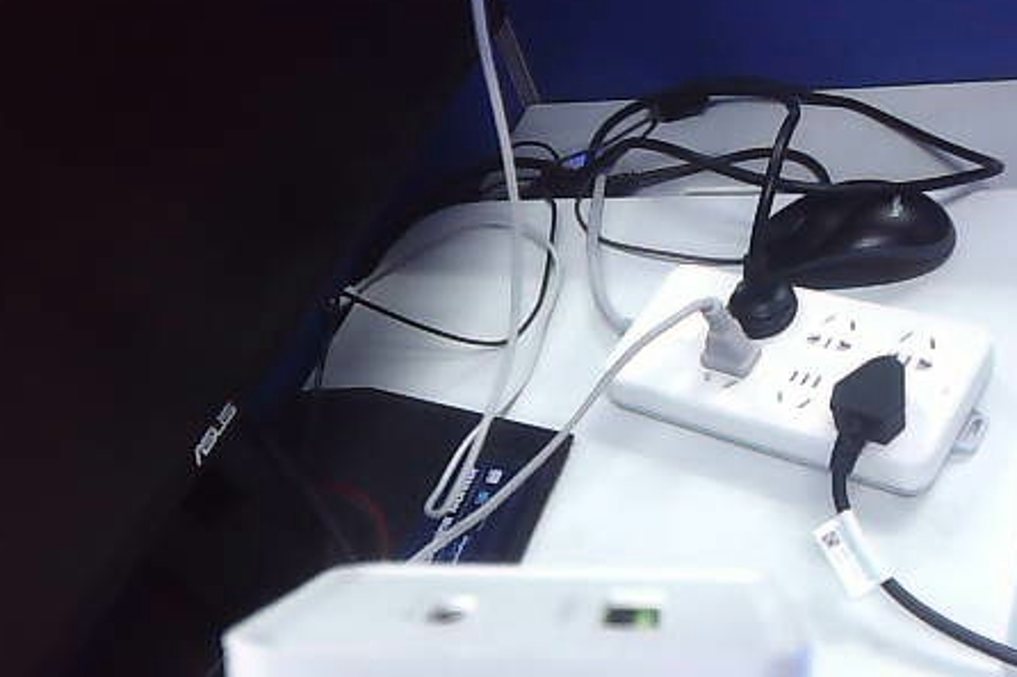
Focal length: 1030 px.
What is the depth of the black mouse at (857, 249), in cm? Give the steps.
Real span ≈ 4.9 cm
Opposite edges: (853, 195), (861, 286)
Apparent span = √((861 − 853)² + (286 − 195)²) = 91 px
Distance from the camera = focal length × real span ÷ apparent span = 1030 × 4.9 ÷ 91 = 55.5 cm
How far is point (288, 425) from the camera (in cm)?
62.2
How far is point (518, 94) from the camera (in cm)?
87.0
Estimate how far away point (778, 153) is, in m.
0.508
